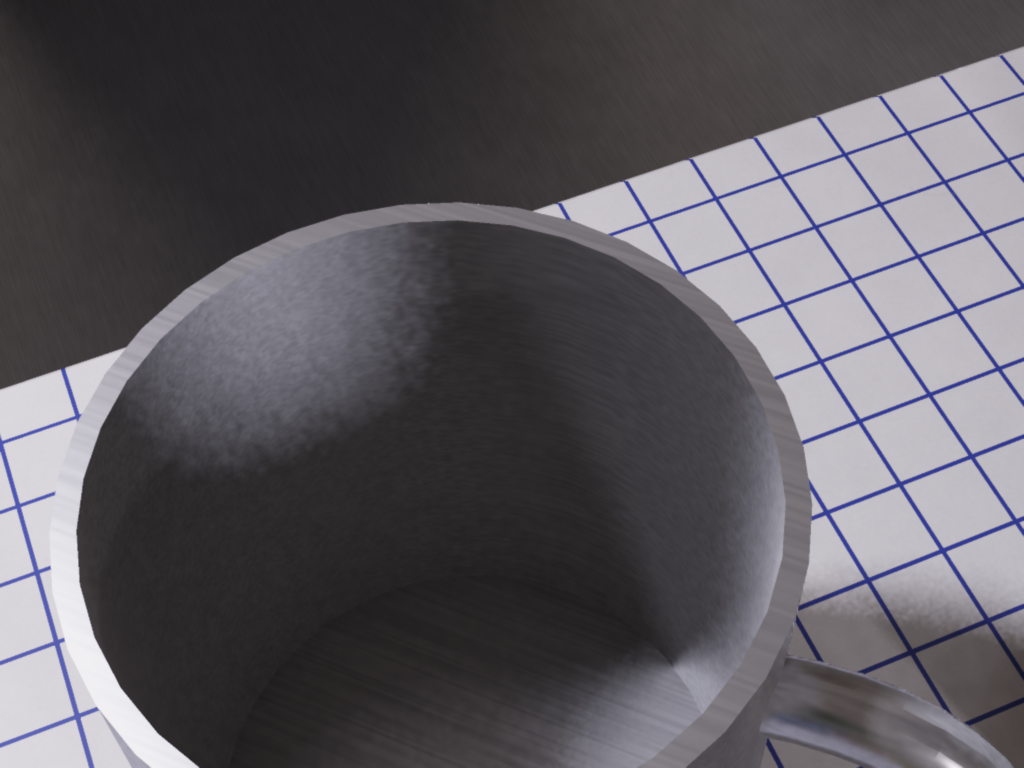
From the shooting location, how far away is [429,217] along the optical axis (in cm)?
21.5

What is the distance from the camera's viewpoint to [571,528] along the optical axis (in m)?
0.273

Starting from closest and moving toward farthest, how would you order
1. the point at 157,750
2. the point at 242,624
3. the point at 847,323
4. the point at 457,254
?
the point at 157,750 → the point at 457,254 → the point at 242,624 → the point at 847,323

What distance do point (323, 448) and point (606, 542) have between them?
5.1 cm

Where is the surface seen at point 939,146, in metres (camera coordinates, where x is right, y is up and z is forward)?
(0.090, 0.050, 0.353)

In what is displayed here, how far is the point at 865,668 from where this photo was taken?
286mm

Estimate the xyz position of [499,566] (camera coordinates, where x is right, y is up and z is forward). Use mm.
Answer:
(-2, -32, 290)

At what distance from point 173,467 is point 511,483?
64 millimetres

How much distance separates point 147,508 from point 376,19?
1.238 meters

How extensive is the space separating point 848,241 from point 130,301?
0.974 metres

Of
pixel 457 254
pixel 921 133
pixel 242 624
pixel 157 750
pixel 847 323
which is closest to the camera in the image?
pixel 157 750

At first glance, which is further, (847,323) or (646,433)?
(847,323)

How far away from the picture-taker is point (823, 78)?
1356 millimetres

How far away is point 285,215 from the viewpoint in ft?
4.232

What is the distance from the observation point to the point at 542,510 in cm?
27.1

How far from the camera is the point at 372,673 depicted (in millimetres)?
283

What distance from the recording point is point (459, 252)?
0.220 meters

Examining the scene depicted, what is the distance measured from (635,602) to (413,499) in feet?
0.136

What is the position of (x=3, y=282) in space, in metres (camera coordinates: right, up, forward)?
(-0.382, 0.076, 1.260)

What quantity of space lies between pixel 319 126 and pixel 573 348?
3.742 ft

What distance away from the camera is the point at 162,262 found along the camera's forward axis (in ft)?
4.156

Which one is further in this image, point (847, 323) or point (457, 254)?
point (847, 323)

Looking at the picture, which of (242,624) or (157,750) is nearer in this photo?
(157,750)
